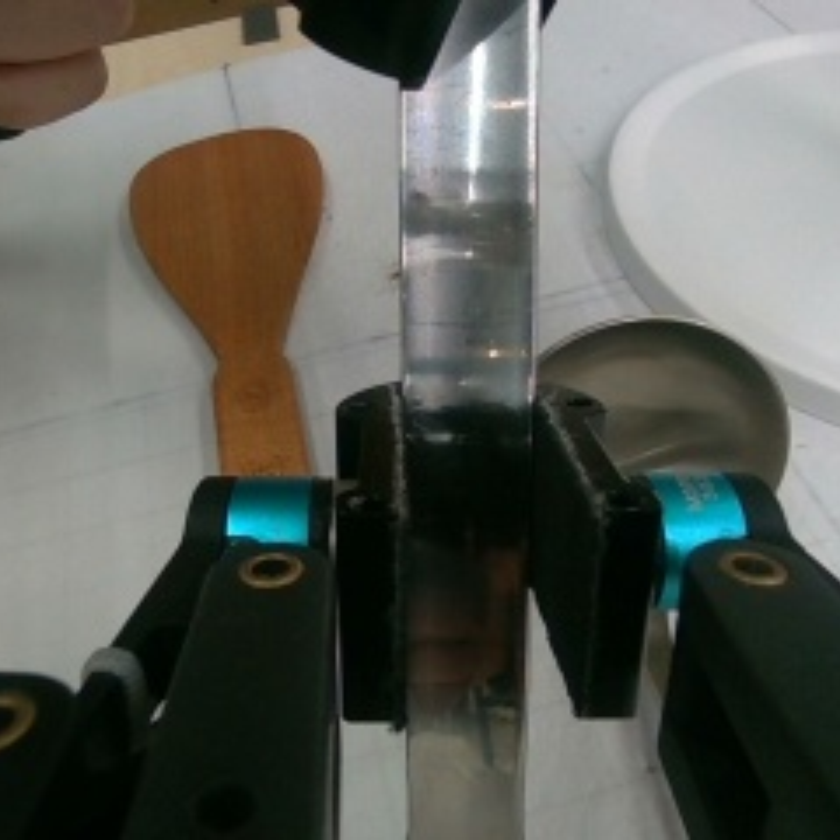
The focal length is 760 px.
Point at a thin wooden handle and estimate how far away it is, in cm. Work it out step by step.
Location: (257, 414)
Opposite edges: (219, 421), (299, 411)
Size in pixels = sqrt((299 - 219)^2 + (421 - 411)^2) = 81 px
Physical size ≈ 2.3 cm
Depth = focal length * physical size / size in pixels = 760 * 2.3 / 81 = 21.6 cm
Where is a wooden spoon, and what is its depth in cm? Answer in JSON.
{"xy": [229, 194], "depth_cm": 29.1}
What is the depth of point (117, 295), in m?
0.273
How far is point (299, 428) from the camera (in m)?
0.219
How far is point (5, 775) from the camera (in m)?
0.045
